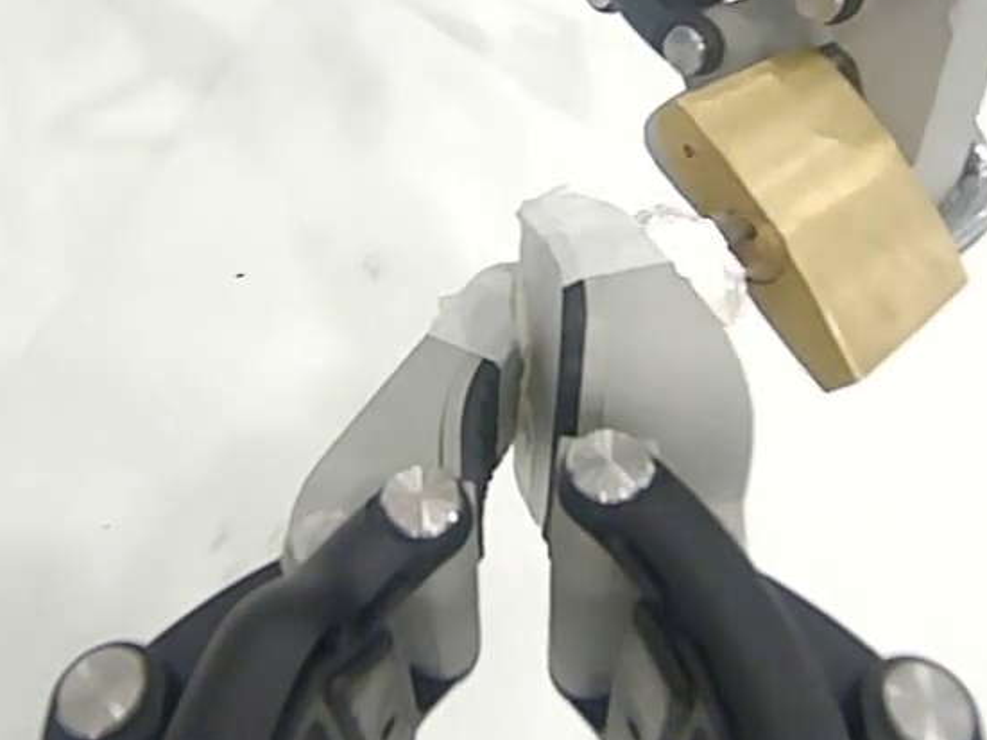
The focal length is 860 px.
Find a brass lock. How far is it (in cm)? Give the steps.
Location: (780, 153)
Opposite edges: (723, 78), (908, 338)
Span in the image = √((908 − 723)² + (338 − 78)²) = 319 px
Real span ≈ 4.9 cm
Distance = focal length × real span ÷ span in the image = 860 × 4.9 ÷ 319 = 13.2 cm
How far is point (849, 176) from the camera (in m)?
0.130
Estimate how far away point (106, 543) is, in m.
0.244
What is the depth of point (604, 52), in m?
0.360
